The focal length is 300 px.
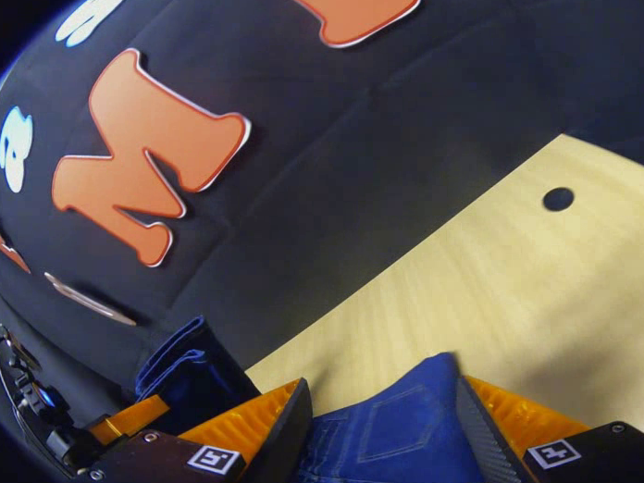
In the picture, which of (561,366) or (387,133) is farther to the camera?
(387,133)

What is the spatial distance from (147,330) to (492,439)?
0.80m

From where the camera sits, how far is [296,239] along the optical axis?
0.53m

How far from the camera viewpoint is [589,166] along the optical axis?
12.36 inches

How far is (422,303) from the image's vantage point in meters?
0.45

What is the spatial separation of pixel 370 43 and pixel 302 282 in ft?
1.63

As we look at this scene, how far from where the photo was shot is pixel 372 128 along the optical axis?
395 mm

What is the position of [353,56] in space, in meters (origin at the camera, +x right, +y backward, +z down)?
(0.028, -0.318, -0.274)

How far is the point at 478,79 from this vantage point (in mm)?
340

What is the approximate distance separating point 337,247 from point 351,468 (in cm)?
41.6

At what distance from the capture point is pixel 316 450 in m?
0.33

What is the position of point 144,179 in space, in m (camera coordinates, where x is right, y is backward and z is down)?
(-0.296, -0.418, -0.116)

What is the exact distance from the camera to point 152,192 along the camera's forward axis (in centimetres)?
43.4

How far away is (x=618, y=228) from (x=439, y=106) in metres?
0.32

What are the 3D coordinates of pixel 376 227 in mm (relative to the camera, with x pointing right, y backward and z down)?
(96, -526, -29)

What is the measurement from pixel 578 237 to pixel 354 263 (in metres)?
0.41

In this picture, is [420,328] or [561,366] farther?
[420,328]

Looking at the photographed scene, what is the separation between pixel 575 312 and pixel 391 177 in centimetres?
34.5

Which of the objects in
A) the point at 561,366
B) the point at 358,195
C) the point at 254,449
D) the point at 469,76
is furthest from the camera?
the point at 358,195

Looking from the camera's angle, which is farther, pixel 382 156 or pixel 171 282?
pixel 171 282

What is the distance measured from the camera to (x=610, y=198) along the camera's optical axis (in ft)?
0.85

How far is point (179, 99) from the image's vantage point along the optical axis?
1.129 ft

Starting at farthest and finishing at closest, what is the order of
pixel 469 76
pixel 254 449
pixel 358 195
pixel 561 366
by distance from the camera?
pixel 358 195 → pixel 469 76 → pixel 561 366 → pixel 254 449
